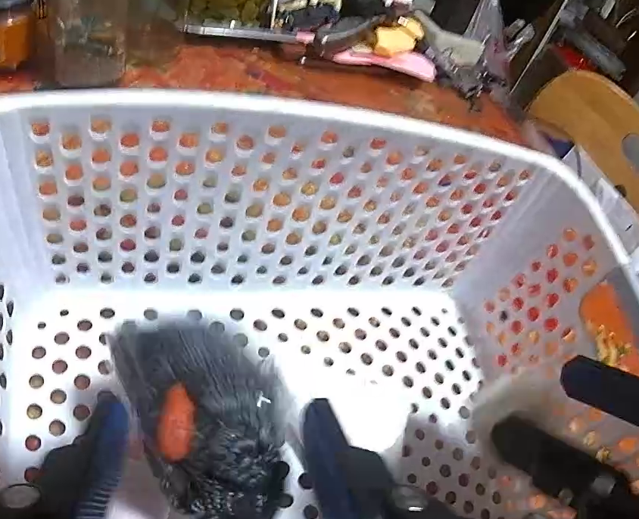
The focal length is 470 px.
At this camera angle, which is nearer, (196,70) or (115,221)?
(115,221)

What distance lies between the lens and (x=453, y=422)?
0.821 ft

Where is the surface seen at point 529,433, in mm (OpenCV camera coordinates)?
(78, 59, 147)

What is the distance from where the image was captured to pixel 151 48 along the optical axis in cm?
36.5

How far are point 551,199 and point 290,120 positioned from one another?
0.157 meters

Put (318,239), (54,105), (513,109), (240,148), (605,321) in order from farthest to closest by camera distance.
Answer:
(513,109) → (605,321) → (318,239) → (240,148) → (54,105)

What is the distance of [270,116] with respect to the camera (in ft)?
0.577

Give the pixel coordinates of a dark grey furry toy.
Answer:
(207,422)

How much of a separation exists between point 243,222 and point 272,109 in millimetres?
63

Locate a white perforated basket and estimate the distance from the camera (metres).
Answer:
[225,108], 0.168 metres

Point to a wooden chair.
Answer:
(628, 166)

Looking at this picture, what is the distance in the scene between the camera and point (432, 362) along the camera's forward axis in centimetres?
26.9

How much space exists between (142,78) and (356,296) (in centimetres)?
26.4

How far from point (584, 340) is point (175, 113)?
228 millimetres

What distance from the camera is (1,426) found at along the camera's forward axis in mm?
160

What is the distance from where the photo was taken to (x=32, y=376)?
0.184m

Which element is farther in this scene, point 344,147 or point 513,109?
point 513,109

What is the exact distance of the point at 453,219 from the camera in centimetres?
25.2

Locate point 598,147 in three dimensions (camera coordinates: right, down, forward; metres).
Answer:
(0.467, -0.184, 0.649)

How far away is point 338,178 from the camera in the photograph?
212 millimetres
